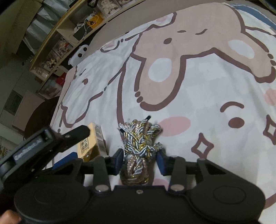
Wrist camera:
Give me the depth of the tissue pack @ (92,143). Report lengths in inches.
It's about 7.8 inches away.
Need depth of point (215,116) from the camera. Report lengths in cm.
About 14.3 centimeters from the camera.
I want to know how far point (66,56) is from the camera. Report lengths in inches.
About 37.9 inches from the camera.
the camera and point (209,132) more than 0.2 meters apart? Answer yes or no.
No
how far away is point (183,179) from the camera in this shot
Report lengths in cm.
Roughly 6.3 centimeters from the viewpoint.
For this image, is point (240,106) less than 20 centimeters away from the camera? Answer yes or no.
Yes
